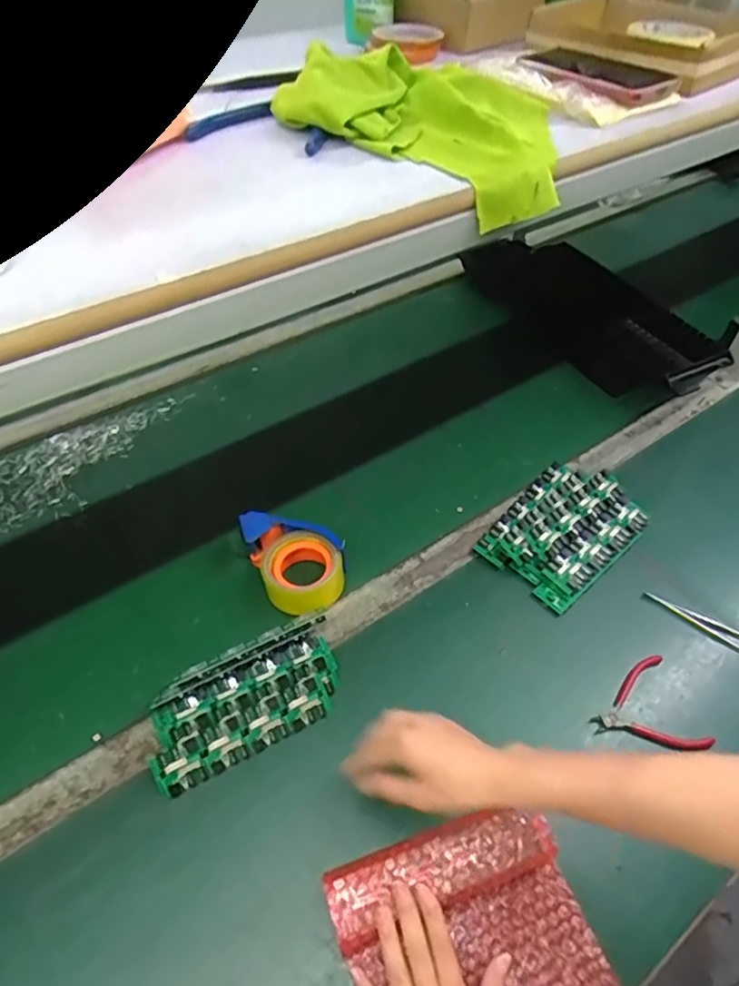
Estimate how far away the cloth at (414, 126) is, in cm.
49.6
